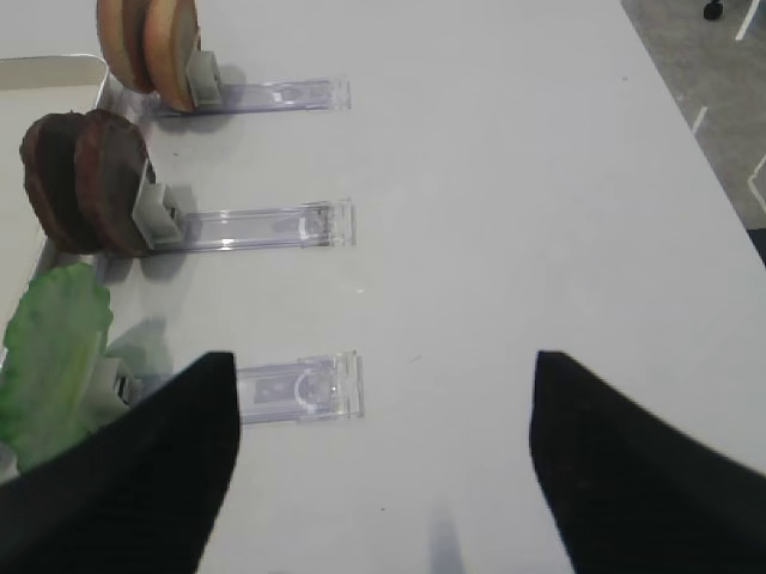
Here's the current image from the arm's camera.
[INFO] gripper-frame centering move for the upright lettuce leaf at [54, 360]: left: 14.8 centimetres, down: 6.8 centimetres
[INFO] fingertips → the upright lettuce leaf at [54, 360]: 20.7 centimetres
